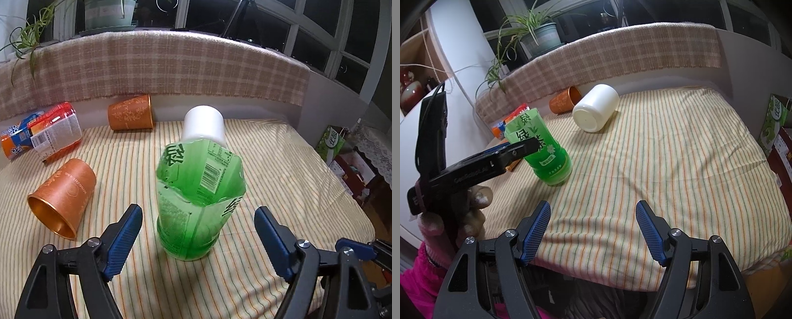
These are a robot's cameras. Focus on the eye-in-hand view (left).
### Compute the depth of the orange cup at 63,198 in camera coordinates. Give it in millimeters.
Looking through the camera, the orange cup at 63,198 is about 138 millimeters away.

### Compute the depth of the green cup at 196,206 in camera coordinates. Give it in millimeters.
Looking through the camera, the green cup at 196,206 is about 96 millimeters away.

### Compute the depth of the surface at 254,26 in camera coordinates. Give it in millimeters.
Looking through the camera, the surface at 254,26 is about 943 millimeters away.

### Compute the depth of the striped cloth at 266,181 in camera coordinates. Give it in millimeters.
Looking through the camera, the striped cloth at 266,181 is about 284 millimeters away.

### Compute the depth of the surface at 307,97 in camera coordinates. Give it in millimeters.
Looking through the camera, the surface at 307,97 is about 474 millimeters away.

